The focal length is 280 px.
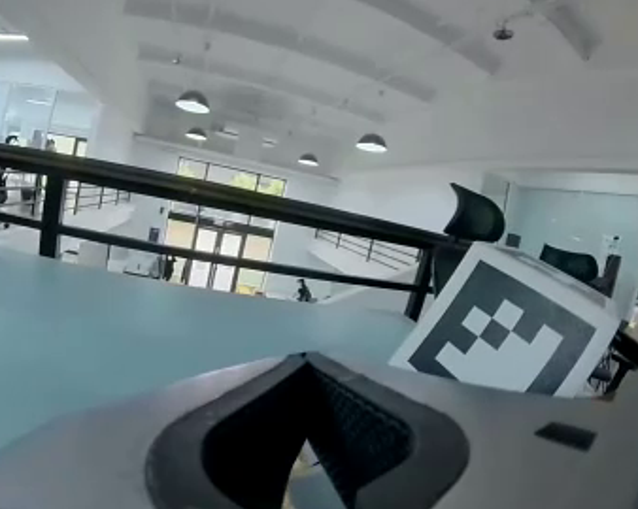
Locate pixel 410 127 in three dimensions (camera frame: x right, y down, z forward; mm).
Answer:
(2060, -2630, 5776)

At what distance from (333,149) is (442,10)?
4359mm

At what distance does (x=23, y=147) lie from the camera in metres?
0.521

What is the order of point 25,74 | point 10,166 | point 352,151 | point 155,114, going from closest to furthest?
point 10,166 < point 25,74 < point 155,114 < point 352,151

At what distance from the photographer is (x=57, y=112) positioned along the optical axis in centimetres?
337.9

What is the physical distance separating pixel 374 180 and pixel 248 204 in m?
6.242

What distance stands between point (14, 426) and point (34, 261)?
1.664 feet

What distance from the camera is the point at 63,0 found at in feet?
5.098

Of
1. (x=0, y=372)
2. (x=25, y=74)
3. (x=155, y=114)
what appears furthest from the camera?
(x=155, y=114)

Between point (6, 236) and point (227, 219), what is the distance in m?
5.813

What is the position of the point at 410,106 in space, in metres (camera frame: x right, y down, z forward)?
(2.049, -2.993, 5.530)

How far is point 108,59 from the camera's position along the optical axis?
311.4 cm

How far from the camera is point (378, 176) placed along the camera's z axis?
6.621 m

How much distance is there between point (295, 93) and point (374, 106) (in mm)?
1808

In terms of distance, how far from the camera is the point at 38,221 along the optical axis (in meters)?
0.599

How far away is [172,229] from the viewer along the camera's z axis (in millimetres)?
7296

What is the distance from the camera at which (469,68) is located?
12.828ft

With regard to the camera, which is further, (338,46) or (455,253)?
(338,46)

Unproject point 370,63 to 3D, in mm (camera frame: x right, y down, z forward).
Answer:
(1075, -3264, 4374)

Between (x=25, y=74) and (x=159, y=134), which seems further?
(x=159, y=134)

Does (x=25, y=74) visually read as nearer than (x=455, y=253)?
No

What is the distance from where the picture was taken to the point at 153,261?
7.720 m

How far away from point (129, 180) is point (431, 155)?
222.47 inches
